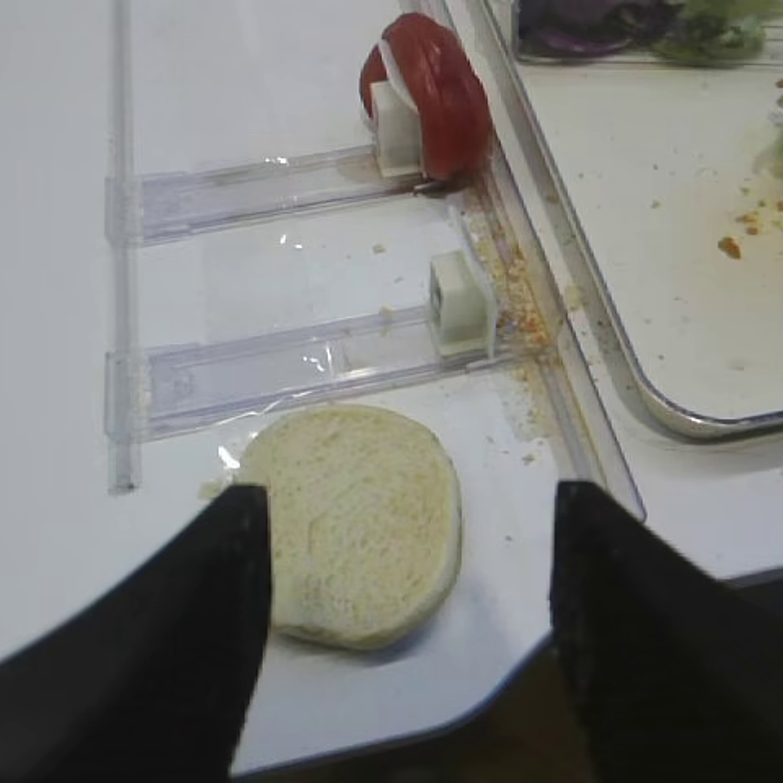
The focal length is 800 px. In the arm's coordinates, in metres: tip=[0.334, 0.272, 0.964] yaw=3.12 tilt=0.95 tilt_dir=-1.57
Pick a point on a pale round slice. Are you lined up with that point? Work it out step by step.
Pale round slice: pixel (359, 480)
Where the gripper would land if lowered vertically: (419, 719)
Offset right in the picture ≈ -0.020 m
Offset up in the picture ≈ 0.075 m
Picture right, in the arm's axes = (cos(yaw), sin(yaw)) = (cos(3.12), sin(3.12)) = (-1.000, 0.022)
Picture up, in the arm's axes = (-sin(yaw), cos(yaw)) = (-0.022, -1.000)
Move = offset right × picture right + offset up × picture up = -0.020 × (-1.000, 0.022) + 0.075 × (-0.022, -1.000) = (0.018, -0.075) m
Goal = tip + move = (0.334, 0.272) + (0.018, -0.075) = (0.352, 0.197) m
Distance to move = √(0.018² + (-0.075)²) = 0.077 m
Lined up (within 0.02 m)? 0.077 ≥ 0.02, so no
